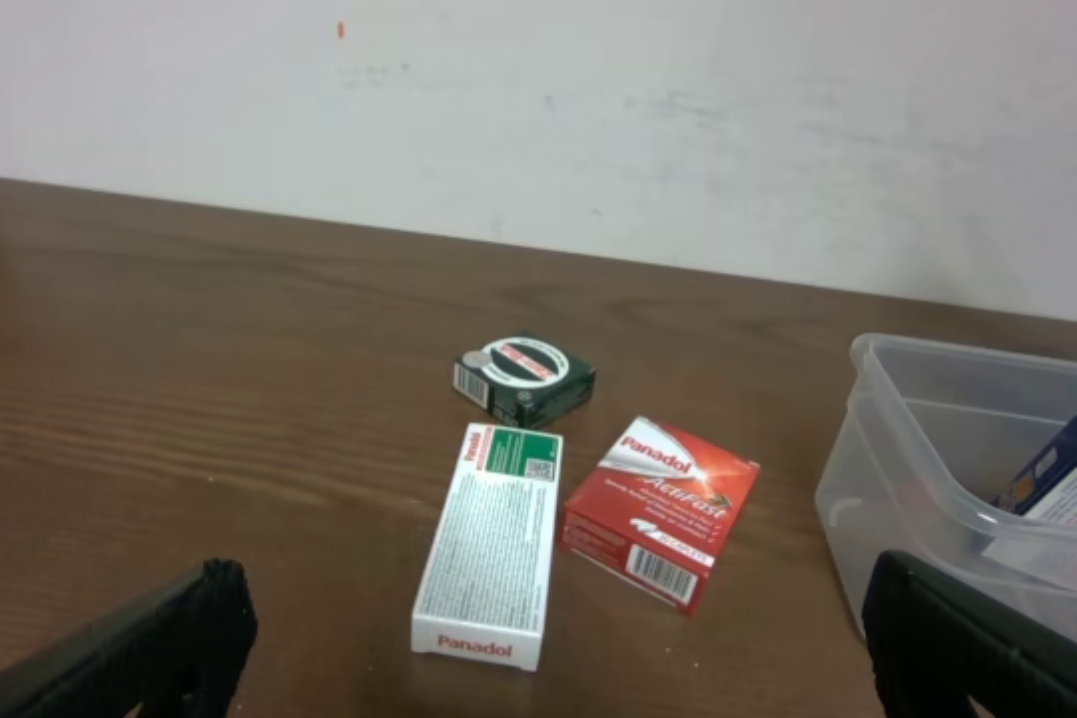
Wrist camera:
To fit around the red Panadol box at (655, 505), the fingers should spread 6.7 centimeters.
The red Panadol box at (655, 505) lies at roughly 30.1 centimeters from the camera.
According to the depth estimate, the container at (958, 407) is 33.1 centimeters from the camera.
